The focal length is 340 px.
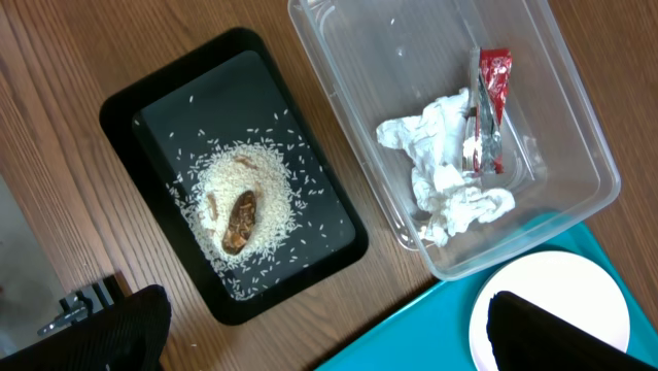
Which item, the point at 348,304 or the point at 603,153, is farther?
the point at 348,304

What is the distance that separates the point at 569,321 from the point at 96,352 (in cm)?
49.2

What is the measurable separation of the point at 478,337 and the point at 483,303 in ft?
0.137

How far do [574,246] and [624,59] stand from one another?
229 mm

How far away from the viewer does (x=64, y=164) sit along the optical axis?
372 mm

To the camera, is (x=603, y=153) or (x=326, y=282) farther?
(x=326, y=282)

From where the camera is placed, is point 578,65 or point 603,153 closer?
point 603,153

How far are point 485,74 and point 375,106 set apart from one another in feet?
0.382

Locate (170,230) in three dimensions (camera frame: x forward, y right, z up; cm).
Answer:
(36.6, -17.4, -4.9)

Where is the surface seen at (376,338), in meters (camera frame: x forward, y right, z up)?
(0.396, 0.057, -0.182)

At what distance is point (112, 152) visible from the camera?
0.372 meters

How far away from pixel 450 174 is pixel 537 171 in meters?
0.125

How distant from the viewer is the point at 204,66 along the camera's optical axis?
36.1cm

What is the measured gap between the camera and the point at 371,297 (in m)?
0.396

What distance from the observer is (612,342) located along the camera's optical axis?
40.0 centimetres

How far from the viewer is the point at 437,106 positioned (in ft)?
1.075

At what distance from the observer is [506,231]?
38.7 cm

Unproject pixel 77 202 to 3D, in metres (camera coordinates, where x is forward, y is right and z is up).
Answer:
(0.375, -0.283, -0.019)

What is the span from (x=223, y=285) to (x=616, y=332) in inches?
18.68

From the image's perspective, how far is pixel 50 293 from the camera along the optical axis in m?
0.383

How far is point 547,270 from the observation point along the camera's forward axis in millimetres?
389
